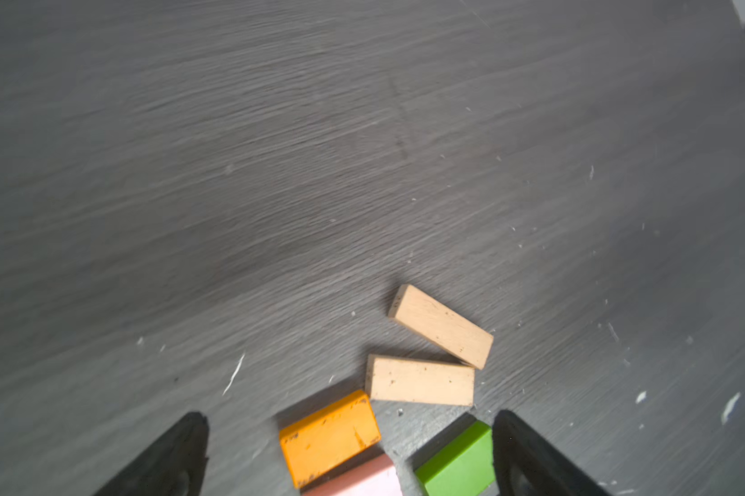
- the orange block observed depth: 18.2cm.
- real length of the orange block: 5.8cm.
